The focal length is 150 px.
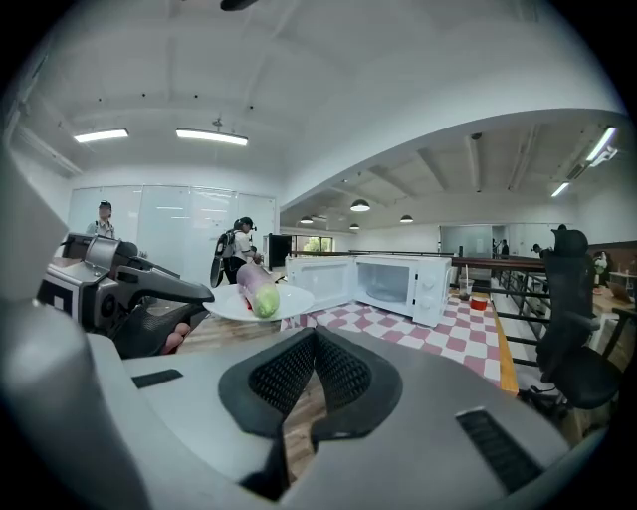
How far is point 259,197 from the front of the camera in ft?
11.400

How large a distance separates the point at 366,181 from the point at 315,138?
8.075 feet

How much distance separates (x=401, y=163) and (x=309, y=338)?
15.496ft

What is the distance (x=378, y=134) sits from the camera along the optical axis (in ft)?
4.823

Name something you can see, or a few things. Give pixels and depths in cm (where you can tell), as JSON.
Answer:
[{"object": "plate", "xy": [290, 300]}, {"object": "red cup", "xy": [478, 300]}, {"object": "white microwave", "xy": [403, 284], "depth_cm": 74.5}]

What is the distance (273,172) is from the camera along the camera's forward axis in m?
3.550

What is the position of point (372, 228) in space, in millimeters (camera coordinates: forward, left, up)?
(6035, -2341, 975)

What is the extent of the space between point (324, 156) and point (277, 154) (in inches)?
74.29

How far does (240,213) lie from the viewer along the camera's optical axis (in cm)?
325.9

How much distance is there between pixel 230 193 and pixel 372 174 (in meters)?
3.875

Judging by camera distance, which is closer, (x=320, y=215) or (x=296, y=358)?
(x=296, y=358)

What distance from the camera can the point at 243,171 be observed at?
3146 mm

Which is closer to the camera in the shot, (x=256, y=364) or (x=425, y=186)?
(x=256, y=364)

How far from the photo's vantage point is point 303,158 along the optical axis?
115.25 inches

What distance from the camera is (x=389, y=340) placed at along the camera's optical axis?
39.3 centimetres

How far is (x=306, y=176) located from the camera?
111.30 inches

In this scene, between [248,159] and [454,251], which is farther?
[454,251]

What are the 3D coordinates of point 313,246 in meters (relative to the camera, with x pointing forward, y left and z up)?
(6.046, 0.154, 0.216)
